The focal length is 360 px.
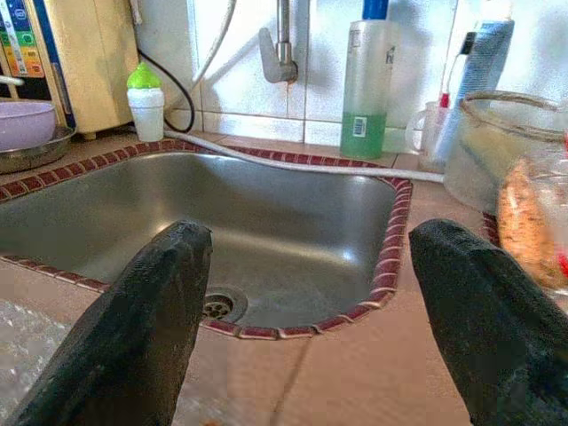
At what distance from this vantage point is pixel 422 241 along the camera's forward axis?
3.72 inches

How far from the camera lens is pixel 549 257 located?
0.770ft

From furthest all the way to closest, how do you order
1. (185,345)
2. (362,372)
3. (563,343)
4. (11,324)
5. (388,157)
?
1. (388,157)
2. (11,324)
3. (362,372)
4. (185,345)
5. (563,343)

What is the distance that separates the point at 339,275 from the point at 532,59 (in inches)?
13.88

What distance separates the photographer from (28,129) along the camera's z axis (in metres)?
0.43

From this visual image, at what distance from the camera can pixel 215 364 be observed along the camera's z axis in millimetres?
171

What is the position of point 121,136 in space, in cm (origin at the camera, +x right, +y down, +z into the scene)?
(-26.8, -12.0, 58.9)

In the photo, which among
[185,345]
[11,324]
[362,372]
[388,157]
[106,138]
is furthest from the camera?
[106,138]

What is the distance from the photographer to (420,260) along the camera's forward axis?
0.10 m

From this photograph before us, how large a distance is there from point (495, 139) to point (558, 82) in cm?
19.3

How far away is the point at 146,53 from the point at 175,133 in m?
0.17

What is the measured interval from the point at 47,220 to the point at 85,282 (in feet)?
0.81

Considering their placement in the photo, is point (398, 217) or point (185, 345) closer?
point (185, 345)

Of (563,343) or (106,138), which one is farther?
(106,138)

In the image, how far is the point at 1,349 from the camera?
176mm

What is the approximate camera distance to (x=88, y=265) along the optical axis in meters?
0.47

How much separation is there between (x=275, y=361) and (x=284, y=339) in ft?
0.05

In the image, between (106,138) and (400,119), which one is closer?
(400,119)

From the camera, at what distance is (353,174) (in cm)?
45.0

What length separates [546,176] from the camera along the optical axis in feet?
0.81

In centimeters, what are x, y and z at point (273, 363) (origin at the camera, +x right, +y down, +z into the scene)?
(-0.5, 7.5, 17.3)

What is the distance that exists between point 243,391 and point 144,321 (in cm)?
11.5

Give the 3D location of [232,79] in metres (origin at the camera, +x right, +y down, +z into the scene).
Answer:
(-0.081, -0.210, 0.577)
